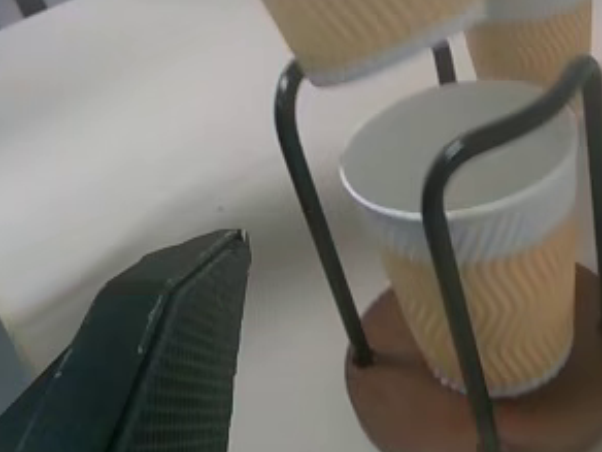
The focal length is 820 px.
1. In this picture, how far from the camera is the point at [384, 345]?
Its depth is about 12.2 in.
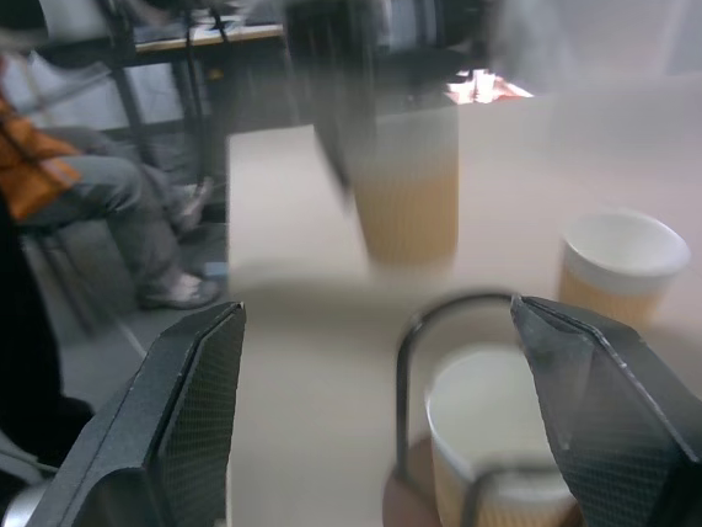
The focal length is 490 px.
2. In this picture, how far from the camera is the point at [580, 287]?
Its depth is about 12.8 in.
